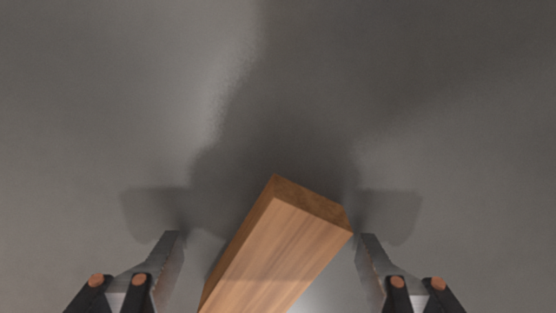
<question>What's the z-distance of the block located at <276, 251> from the camera? A rough figure will do.</question>
<answer>4 inches.</answer>
<question>What is the depth value of the spot at <84, 94>? A rough figure will do.</question>
<answer>4 inches.</answer>
<question>Would you say the spot at <17, 168> lies more than 2 inches from where the camera is? True or false?</question>
<answer>True.</answer>
